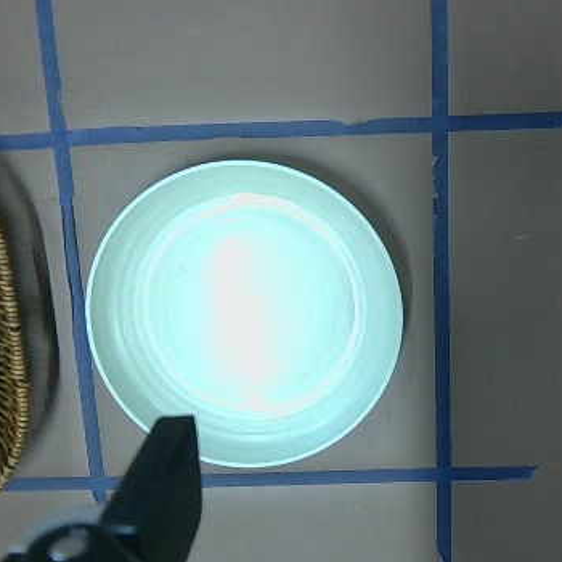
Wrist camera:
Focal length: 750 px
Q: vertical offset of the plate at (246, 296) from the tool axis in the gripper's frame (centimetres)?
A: 5.5 down
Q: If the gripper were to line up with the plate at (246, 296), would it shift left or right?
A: left
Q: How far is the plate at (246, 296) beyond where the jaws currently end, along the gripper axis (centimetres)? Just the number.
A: 31.6
